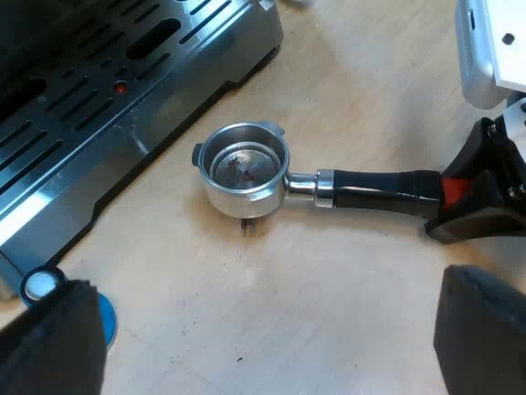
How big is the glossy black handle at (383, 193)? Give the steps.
Physical span ≈ 6.9 cm
Edges: (333, 193), (442, 194)
Span in the image = √((442 - 333)² + (194 - 193)²) = 109 px
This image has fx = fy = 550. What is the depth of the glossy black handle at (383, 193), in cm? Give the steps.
Depth = focal length · physical span / span in the image = 550 · 6.9 / 109 = 34.8 cm
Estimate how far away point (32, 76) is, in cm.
41.9
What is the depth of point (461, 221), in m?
0.35
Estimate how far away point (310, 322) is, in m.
0.36
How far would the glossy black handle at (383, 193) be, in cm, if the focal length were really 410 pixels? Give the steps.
Depth = focal length · physical span / span in the image = 410 · 6.9 / 109 = 26.0 cm
